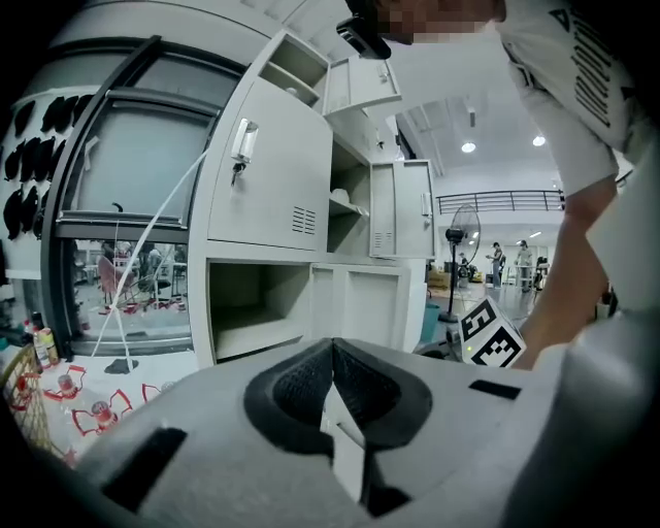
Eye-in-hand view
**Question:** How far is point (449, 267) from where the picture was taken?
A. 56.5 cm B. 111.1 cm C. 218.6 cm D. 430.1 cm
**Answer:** D.

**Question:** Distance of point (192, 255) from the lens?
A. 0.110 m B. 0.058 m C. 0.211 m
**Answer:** C.

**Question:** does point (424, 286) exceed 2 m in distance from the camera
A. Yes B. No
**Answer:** B.

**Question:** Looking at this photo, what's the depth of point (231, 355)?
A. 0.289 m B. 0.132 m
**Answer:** A.

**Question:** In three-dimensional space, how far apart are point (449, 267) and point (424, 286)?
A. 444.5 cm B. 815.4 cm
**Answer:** A.

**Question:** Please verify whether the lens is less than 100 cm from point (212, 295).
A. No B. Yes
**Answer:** B.

